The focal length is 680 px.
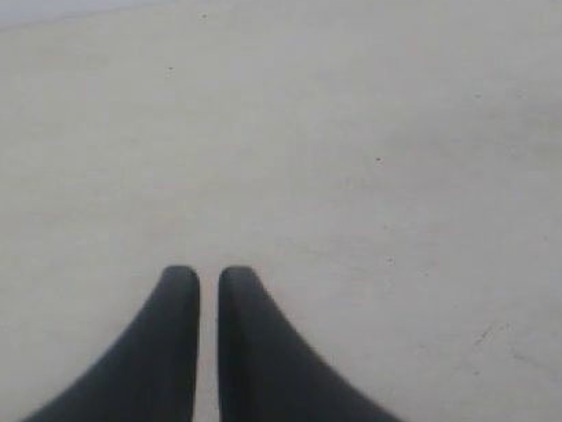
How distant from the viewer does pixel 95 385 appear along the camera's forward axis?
3.01 inches

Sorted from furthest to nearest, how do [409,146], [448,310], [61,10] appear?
[61,10]
[409,146]
[448,310]

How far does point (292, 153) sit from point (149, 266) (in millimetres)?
125

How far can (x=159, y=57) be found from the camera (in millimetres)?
558

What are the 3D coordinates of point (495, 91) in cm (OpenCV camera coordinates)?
(14.4, -8.1, 47.3)

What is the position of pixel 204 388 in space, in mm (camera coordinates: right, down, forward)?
(-12, 27, 107)

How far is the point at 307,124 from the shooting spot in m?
0.462

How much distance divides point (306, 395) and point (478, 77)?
448 mm

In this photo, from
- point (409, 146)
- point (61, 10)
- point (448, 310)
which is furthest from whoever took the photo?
point (61, 10)

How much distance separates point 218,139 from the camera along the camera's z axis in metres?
0.458

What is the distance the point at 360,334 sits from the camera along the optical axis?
1.059ft

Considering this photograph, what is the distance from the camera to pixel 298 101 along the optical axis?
486 mm

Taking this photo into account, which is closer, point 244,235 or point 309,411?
point 309,411

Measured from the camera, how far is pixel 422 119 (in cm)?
45.5

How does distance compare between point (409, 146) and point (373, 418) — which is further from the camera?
point (409, 146)

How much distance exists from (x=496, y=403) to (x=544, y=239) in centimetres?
10.7

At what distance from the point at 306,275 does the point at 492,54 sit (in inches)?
10.08

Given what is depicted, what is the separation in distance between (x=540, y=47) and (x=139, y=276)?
0.340 m

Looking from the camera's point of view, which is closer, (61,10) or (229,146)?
(229,146)

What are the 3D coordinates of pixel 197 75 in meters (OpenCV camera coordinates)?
(-0.066, -0.108, 0.529)

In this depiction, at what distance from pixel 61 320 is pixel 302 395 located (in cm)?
29.6

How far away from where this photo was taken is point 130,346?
8.7 centimetres

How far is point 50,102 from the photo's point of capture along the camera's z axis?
517mm
